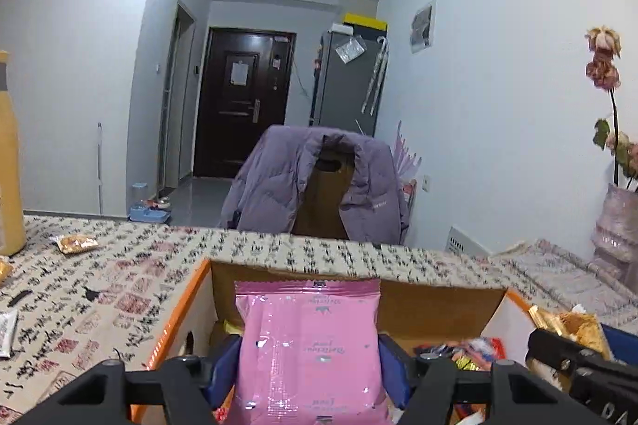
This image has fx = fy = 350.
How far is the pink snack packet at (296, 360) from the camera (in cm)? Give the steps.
Real size ≈ 5.4 cm
Edges: (239, 359), (380, 362)
Size in pixels = √((380 − 239)² + (362 − 359)²) = 141 px
Depth = focal length × real size ÷ size in pixels = 350 × 5.4 ÷ 141 = 13.4 cm
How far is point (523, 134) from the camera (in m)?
1.035
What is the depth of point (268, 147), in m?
1.099
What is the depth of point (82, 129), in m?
2.128
